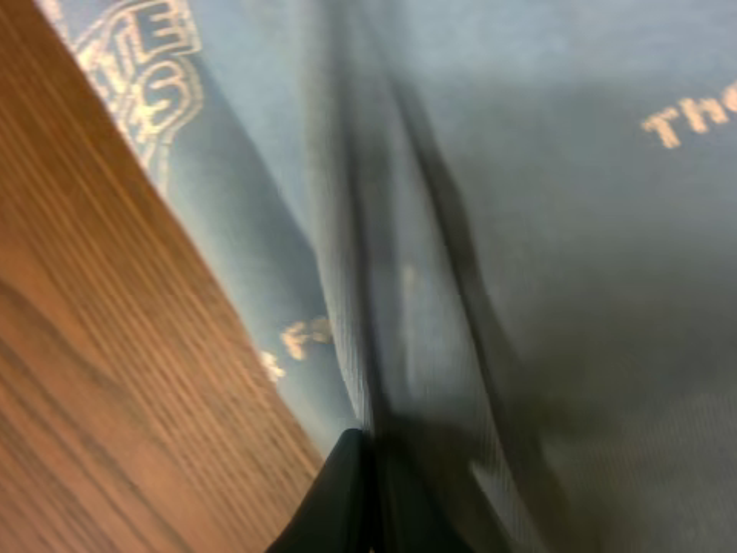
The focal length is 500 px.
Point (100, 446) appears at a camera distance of 149 mm.
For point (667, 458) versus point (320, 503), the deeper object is point (667, 458).
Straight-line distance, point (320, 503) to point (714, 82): 100 mm.
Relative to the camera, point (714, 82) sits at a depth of 91 mm.
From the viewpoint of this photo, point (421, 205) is 106 mm away.
